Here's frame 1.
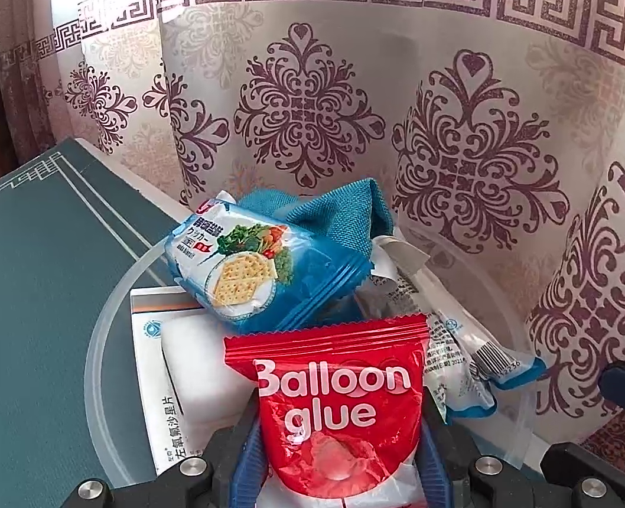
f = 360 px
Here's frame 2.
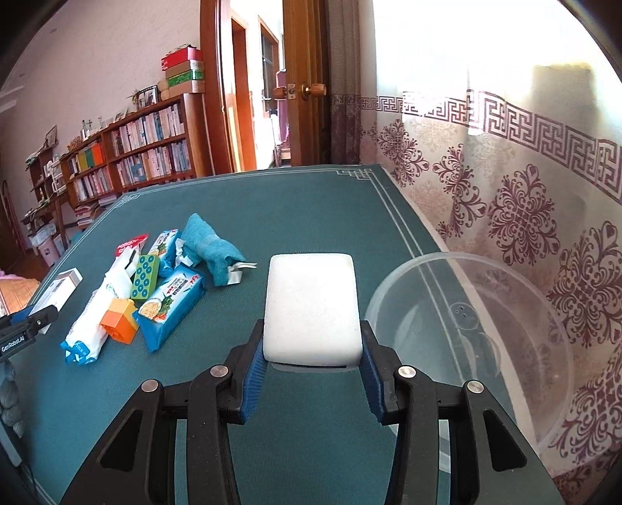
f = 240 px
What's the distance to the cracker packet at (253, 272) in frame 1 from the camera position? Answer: 129 mm
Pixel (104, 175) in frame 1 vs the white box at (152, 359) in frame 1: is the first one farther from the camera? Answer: Yes
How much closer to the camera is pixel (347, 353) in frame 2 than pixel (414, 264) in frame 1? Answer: 69 mm
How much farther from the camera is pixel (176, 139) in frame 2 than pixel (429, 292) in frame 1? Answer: 1008 mm
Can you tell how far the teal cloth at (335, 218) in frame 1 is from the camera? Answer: 148 mm
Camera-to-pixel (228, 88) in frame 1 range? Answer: 239 mm
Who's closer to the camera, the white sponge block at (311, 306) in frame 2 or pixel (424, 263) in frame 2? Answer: The white sponge block at (311, 306) in frame 2
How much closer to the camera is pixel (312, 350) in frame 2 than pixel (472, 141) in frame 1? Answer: 86 mm
